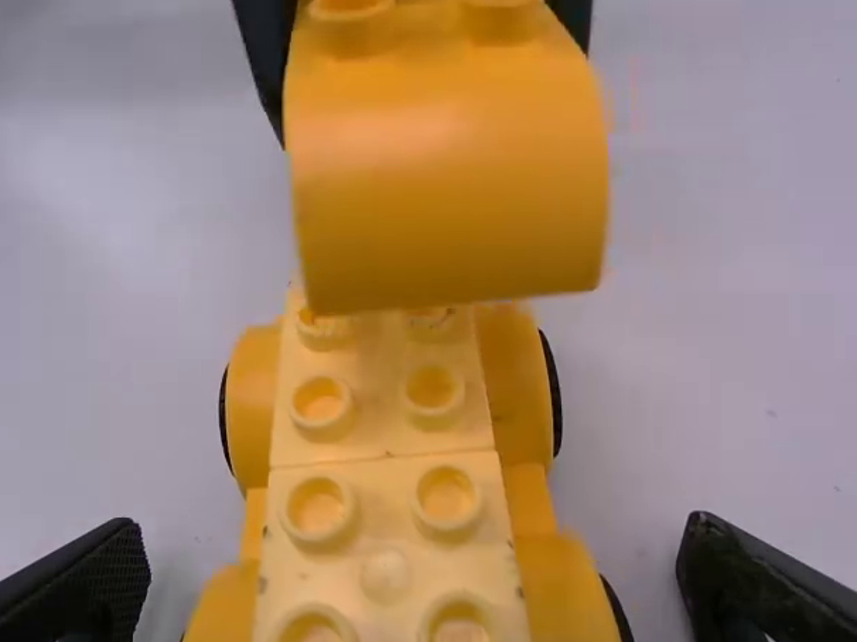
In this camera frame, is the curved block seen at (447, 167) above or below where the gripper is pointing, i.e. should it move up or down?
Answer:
up
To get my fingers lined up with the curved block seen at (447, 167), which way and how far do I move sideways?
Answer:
right: 0.3 cm
